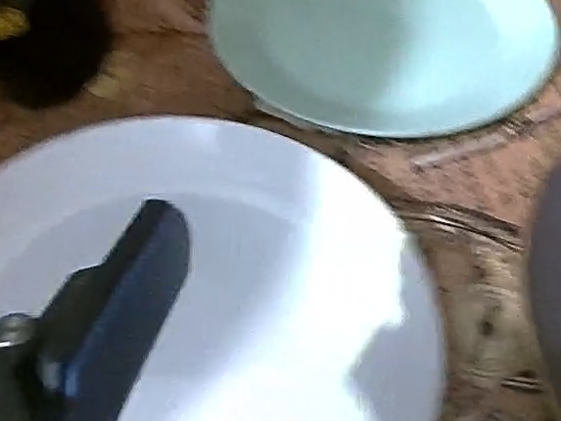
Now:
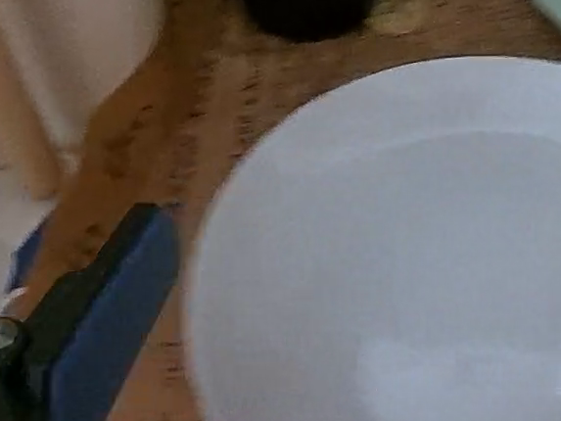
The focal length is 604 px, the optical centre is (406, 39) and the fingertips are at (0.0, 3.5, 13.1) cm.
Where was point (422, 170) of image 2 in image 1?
[83, 229]
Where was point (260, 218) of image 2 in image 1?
out of view
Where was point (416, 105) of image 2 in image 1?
[82, 169]
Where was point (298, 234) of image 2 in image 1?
out of view
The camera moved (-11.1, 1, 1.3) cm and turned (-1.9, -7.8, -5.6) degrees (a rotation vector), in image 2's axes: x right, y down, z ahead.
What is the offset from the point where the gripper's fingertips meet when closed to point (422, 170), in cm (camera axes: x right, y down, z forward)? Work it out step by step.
In image 1: (83, 229)
Lens distortion: too large to triangulate
Depth ≈ 21.2 cm
Right of the camera = (x - centre x) * depth / focal length = (422 - 406) * 21.2 / 604 = 0.6 cm
Down from the camera = (y - centre y) * depth / focal length = (170 - 39) * 21.2 / 604 = 4.6 cm
Offset = (right, down, depth) - fingertips = (0.6, 4.6, 21.2) - (0.0, 3.5, 13.1) = (0.6, 1.1, 8.1) cm
Between the fingers? no
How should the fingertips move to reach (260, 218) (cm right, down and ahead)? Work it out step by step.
In image 1: out of view, so can't triangulate
Depth ≈ 17.9 cm
Right of the camera ≈ -4.5 cm
Down from the camera ≈ 5.6 cm
Offset = (right, down, depth) - fingertips = (-4.5, 5.6, 17.9) - (0.0, 3.5, 13.1) = (-4.5, 2.1, 4.8) cm
Between the fingers? no
